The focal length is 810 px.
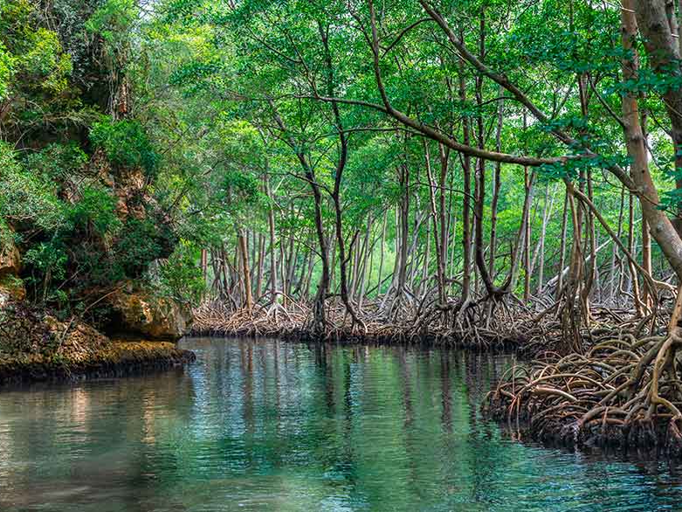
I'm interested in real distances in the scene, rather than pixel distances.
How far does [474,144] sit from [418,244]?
59.5ft

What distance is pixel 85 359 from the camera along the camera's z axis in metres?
16.5

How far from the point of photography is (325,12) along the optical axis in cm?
1524

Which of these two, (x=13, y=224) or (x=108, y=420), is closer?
(x=108, y=420)

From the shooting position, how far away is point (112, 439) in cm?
949

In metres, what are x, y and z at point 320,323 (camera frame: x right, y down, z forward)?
(-0.63, 2.11, 25.37)

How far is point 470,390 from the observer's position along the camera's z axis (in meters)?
13.1

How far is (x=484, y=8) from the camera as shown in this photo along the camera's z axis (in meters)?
15.9

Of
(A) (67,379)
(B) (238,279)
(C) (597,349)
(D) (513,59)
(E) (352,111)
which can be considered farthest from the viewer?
(B) (238,279)

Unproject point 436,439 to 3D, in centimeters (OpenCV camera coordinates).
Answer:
(106, 205, 908)

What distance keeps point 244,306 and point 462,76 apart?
15.7 metres

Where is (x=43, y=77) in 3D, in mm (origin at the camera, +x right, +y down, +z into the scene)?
(-6564, -3937, 17860)

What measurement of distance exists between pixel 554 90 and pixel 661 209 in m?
12.4

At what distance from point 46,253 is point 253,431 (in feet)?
26.1

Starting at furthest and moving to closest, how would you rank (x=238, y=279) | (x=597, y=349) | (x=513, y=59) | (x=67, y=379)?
(x=238, y=279) → (x=67, y=379) → (x=513, y=59) → (x=597, y=349)

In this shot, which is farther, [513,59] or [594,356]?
[513,59]

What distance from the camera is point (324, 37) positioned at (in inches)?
721

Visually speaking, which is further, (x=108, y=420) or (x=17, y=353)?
(x=17, y=353)

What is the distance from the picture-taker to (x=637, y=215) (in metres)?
36.0

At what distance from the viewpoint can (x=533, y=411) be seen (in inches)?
377

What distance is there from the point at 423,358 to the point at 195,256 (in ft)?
29.2

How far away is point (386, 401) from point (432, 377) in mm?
2842

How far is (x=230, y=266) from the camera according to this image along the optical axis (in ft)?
112
